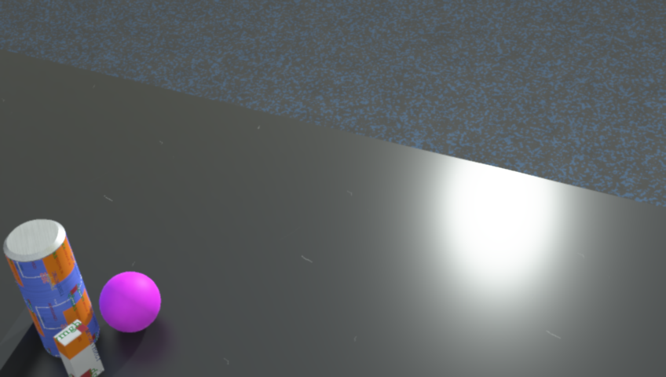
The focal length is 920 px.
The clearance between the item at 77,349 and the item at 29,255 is 0.013 metres.
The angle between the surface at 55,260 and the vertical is 0 deg.
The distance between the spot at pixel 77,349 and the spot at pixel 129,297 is 0.067 metres.
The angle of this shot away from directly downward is 50 deg.
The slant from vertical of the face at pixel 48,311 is 0 deg.
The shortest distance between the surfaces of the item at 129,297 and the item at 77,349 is 0.029 metres.
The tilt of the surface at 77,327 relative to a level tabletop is 0 deg.
